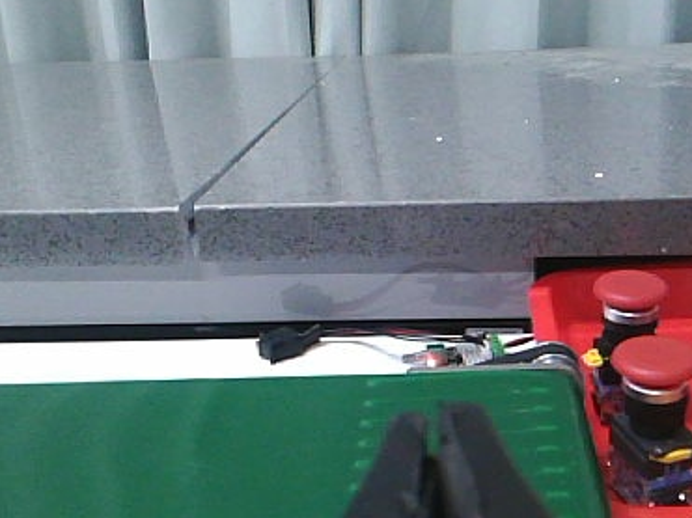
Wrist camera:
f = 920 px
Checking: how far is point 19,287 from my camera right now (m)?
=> 0.648 meters
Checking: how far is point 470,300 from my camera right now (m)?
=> 0.606 meters
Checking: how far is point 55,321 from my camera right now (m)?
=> 0.658 meters
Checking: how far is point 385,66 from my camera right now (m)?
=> 1.051 meters
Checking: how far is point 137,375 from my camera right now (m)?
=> 0.597 meters
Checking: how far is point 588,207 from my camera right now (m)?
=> 0.554 meters
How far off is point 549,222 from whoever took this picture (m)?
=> 0.561 meters
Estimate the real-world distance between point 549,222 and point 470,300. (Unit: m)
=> 0.080 meters
